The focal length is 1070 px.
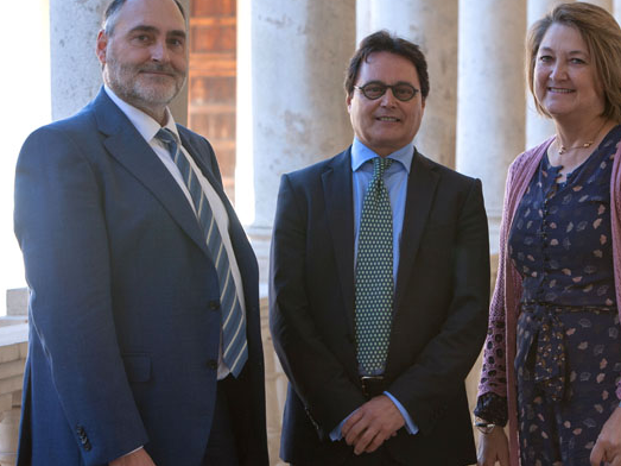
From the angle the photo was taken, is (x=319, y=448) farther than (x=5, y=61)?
No

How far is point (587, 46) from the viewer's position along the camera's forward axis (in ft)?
8.40

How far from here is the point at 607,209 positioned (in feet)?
8.22

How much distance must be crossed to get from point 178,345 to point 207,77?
13.7 meters

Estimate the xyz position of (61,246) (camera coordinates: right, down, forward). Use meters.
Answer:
(-0.49, 0.03, 2.13)

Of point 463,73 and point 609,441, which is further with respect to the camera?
point 463,73

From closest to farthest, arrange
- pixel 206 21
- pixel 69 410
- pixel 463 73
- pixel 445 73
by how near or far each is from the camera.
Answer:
pixel 69 410 < pixel 445 73 < pixel 463 73 < pixel 206 21

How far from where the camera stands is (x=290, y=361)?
2579 mm

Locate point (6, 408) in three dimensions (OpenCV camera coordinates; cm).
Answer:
(-85, 49, 300)

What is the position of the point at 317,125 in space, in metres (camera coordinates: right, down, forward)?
(0.03, -0.47, 4.69)

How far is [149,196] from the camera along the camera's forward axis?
2301 mm

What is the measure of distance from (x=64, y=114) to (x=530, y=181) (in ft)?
4.89

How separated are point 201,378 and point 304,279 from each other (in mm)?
432

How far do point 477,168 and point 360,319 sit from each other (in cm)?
529

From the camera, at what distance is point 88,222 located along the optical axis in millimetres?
2165

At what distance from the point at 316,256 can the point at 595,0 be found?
8933 mm

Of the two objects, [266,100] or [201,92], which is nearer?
[266,100]

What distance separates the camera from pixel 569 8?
2.58 m

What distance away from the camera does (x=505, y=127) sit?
763 centimetres

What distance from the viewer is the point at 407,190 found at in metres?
2.68

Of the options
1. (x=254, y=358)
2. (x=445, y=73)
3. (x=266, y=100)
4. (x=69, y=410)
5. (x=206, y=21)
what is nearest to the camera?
(x=69, y=410)

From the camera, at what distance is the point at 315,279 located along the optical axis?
262 centimetres

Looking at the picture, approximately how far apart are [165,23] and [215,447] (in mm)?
965
